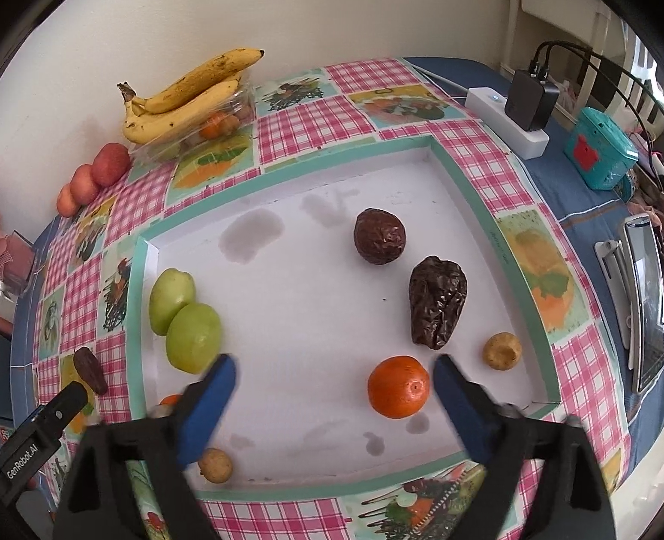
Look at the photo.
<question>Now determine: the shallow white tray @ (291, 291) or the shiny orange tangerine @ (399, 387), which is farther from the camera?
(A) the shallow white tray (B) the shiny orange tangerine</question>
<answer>A</answer>
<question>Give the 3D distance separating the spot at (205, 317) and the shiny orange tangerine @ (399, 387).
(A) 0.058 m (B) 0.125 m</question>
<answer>B</answer>
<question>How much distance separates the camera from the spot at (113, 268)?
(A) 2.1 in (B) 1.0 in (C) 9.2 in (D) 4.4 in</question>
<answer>C</answer>
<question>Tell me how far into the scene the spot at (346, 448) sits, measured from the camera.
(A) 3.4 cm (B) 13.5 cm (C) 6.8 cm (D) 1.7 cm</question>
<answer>B</answer>
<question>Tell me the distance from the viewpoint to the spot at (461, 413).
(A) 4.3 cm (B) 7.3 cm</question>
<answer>B</answer>
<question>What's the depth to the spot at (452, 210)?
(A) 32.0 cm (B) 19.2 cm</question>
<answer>B</answer>
